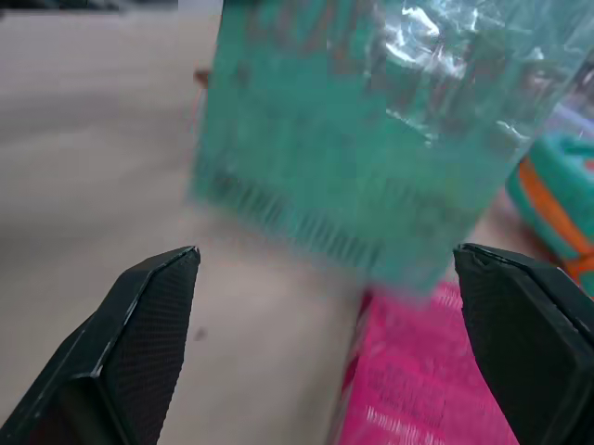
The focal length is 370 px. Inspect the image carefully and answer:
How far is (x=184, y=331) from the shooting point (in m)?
0.090

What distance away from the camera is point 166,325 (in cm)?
7.8

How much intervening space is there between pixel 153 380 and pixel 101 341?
0.050ft

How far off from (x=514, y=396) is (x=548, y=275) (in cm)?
2.6

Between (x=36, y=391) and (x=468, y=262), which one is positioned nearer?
(x=36, y=391)

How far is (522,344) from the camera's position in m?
0.072

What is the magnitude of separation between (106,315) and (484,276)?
0.082 metres

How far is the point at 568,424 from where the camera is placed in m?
0.061

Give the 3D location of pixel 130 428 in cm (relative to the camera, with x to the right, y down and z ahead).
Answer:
(-2.8, 3.6, 6.2)

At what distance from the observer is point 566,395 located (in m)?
0.061

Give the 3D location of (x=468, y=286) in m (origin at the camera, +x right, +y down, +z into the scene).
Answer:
(0.046, 0.017, 0.095)

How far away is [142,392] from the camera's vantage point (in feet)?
0.218

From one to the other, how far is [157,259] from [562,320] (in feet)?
0.283

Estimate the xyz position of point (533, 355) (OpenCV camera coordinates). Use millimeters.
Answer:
(46, 25, 69)

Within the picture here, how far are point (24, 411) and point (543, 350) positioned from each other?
0.087 metres

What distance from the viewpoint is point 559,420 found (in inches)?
2.45

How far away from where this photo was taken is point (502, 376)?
78mm

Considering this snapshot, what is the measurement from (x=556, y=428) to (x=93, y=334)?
82 mm

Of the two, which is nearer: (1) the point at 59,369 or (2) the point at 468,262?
(1) the point at 59,369

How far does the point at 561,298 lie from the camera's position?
0.066 metres
